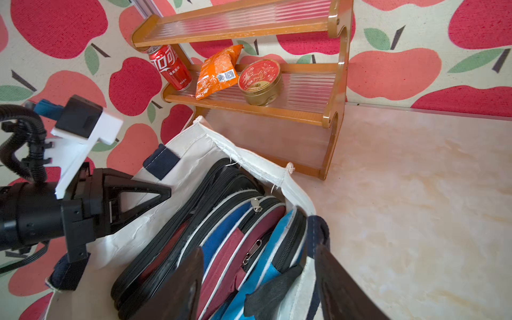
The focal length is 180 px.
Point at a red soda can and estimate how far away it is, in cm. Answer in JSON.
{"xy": [164, 59], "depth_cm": 47.0}
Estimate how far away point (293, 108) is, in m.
0.373
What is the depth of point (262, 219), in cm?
23.6
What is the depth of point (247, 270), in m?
0.220
